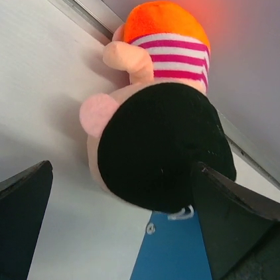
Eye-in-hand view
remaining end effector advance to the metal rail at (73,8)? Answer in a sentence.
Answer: Projected onto the approach axis, the distance from the fingertips to the metal rail at (73,8) comes to 14.5 centimeters.
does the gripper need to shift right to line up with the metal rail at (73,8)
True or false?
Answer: False
